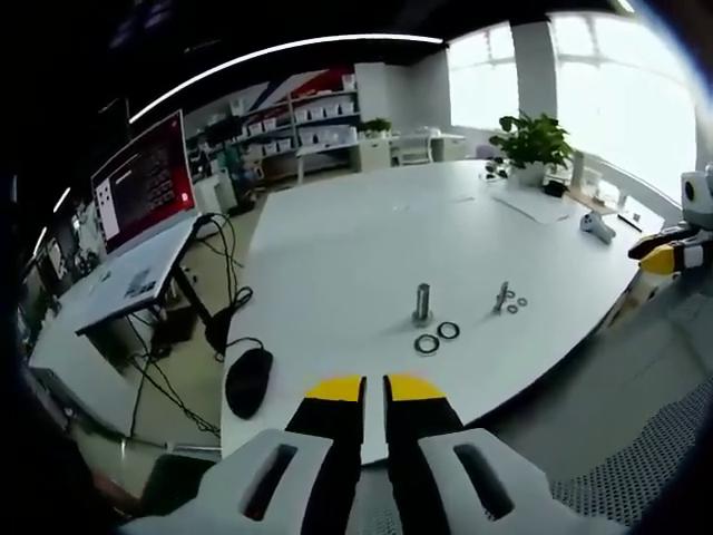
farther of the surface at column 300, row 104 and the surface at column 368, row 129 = the surface at column 300, row 104
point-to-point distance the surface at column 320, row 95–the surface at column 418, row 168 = 4.73 m
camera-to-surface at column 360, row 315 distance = 0.38 m
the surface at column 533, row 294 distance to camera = 0.35 m
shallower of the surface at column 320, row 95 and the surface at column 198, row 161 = the surface at column 198, row 161
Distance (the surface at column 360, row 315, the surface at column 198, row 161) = 4.83 m
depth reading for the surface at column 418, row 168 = 1.14 m
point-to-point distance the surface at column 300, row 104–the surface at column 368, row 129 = 2.51 m
